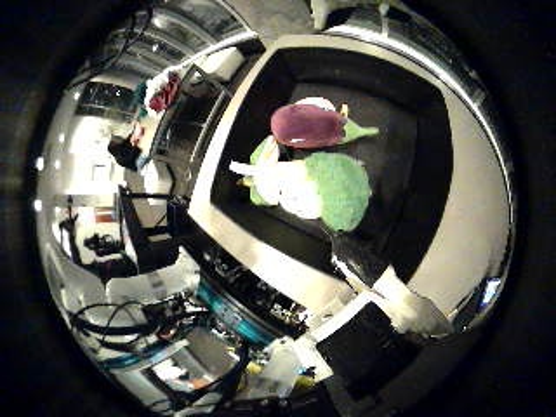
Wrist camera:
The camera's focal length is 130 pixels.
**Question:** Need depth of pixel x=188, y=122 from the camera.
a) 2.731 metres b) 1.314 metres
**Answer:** b

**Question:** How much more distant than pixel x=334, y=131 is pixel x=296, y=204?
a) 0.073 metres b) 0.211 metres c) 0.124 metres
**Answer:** a

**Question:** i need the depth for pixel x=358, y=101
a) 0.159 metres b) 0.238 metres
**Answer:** b

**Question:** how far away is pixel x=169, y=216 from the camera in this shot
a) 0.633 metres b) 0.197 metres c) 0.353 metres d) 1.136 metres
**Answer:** d

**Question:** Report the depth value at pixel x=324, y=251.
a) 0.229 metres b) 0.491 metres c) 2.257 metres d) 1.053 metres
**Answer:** a

